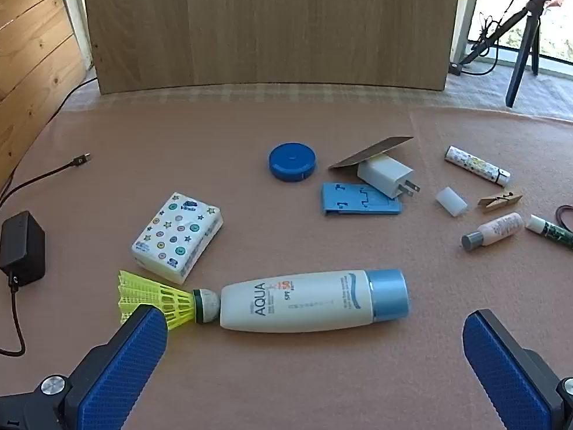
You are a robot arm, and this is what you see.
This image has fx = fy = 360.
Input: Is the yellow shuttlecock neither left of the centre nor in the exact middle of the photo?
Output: no
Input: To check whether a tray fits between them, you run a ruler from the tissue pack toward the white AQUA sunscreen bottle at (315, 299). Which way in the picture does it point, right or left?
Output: right
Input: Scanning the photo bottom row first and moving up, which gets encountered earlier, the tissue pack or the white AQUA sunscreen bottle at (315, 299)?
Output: the white AQUA sunscreen bottle
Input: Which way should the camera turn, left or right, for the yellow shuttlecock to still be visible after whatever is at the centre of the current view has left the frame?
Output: left
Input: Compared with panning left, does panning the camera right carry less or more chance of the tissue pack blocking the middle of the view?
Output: less
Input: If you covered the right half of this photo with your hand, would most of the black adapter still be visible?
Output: yes
